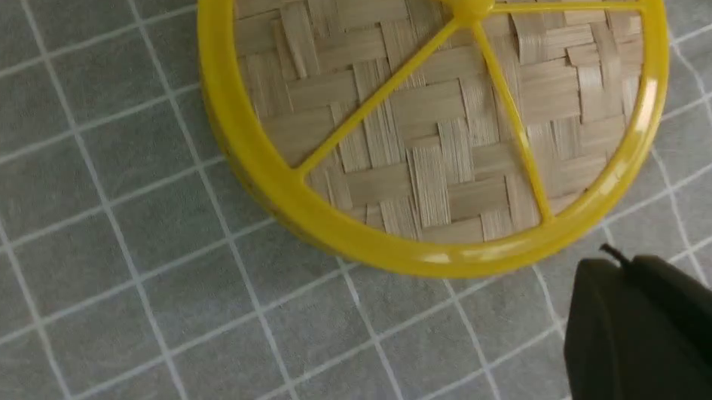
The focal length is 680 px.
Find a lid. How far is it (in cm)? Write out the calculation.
Pixel: (449, 93)
Endpoints: (202, 65), (666, 65)
Size in pixels = 666 - 202 = 464 px
Real size: about 21.1 cm
Depth = focal length * real size / size in pixels = 680 * 21.1 / 464 = 30.9 cm
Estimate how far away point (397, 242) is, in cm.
28.1
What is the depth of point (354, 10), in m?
0.289
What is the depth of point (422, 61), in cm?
28.8
